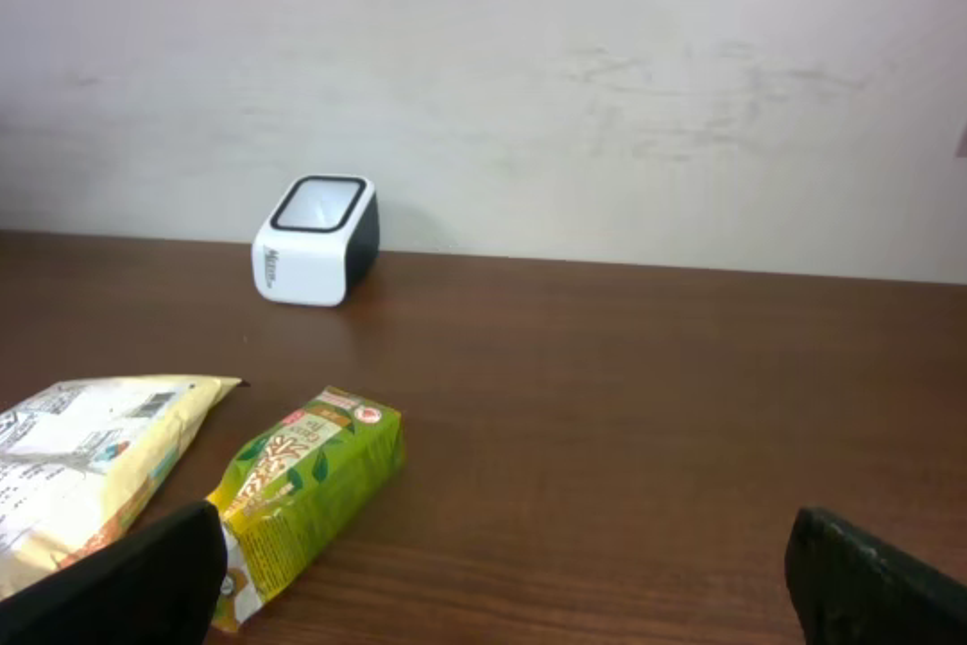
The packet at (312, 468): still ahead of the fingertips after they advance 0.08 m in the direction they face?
Yes

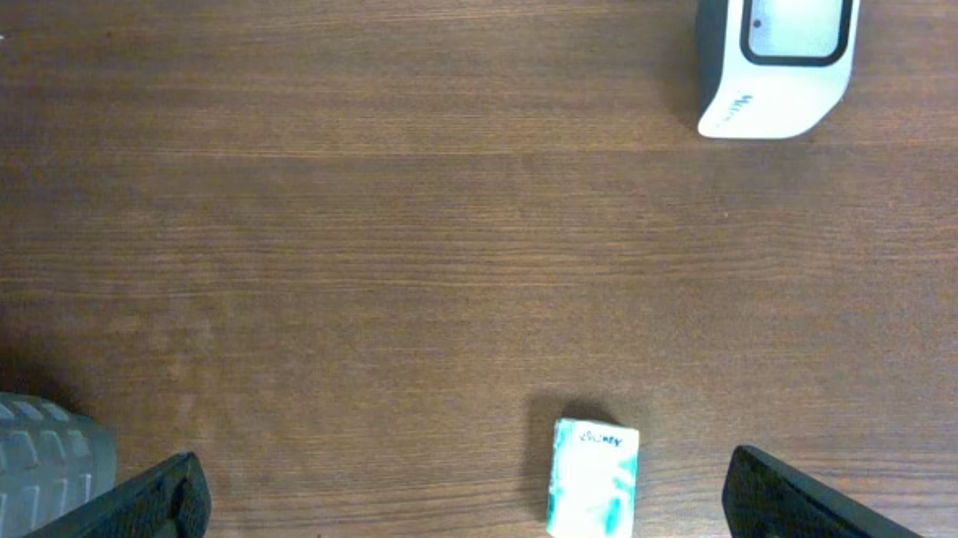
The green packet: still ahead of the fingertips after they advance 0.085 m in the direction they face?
Yes

